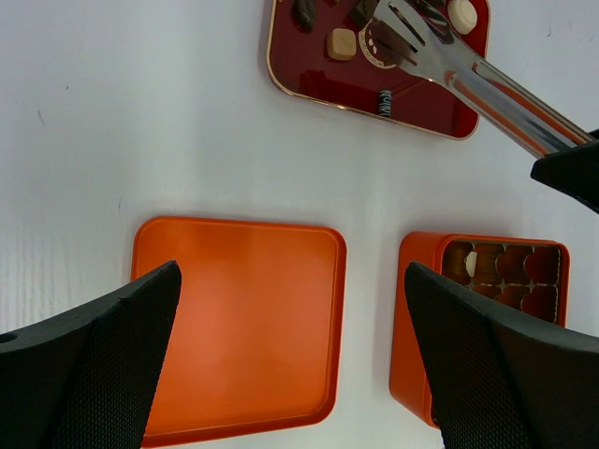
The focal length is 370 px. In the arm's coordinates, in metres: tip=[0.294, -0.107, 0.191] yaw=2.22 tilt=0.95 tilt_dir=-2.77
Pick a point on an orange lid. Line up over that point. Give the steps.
Orange lid: pixel (250, 367)
Going straight down, the gripper lands at: (219, 250)
Error right in the picture ≈ 0.028 m
Error up in the picture ≈ -0.103 m
Picture right, in the arm's axes = (cos(yaw), sin(yaw)) = (cos(2.22), sin(2.22)) = (-0.605, 0.797)
Picture up, in the arm's axes = (-sin(yaw), cos(yaw)) = (-0.797, -0.605)
Move = error right · picture right + error up · picture up = 0.028 · (-0.605, 0.797) + (-0.103) · (-0.797, -0.605) = (0.065, 0.085) m
Target = tip + move = (0.294, -0.107) + (0.065, 0.085) = (0.359, -0.022) m
Distance to move = √(0.065² + 0.085²) = 0.107 m
Lined up already (within 0.02 m)? 0.107 ≥ 0.02, so no
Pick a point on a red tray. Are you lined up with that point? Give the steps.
Red tray: pixel (302, 69)
Going straight down, the gripper lands at: (219, 250)
Error right in the picture ≈ 0.072 m
Error up in the picture ≈ 0.165 m
Picture right, in the arm's axes = (cos(yaw), sin(yaw)) = (cos(2.22), sin(2.22)) = (-0.605, 0.797)
Picture up, in the arm's axes = (-sin(yaw), cos(yaw)) = (-0.797, -0.605)
Move = error right · picture right + error up · picture up = 0.072 · (-0.605, 0.797) + 0.165 · (-0.797, -0.605) = (-0.175, -0.042) m
Target = tip + move = (0.294, -0.107) + (-0.175, -0.042) = (0.119, -0.149) m
Distance to move = √((-0.175)² + (-0.042)²) = 0.180 m
Lined up (within 0.02 m)? 0.180 ≥ 0.02, so no
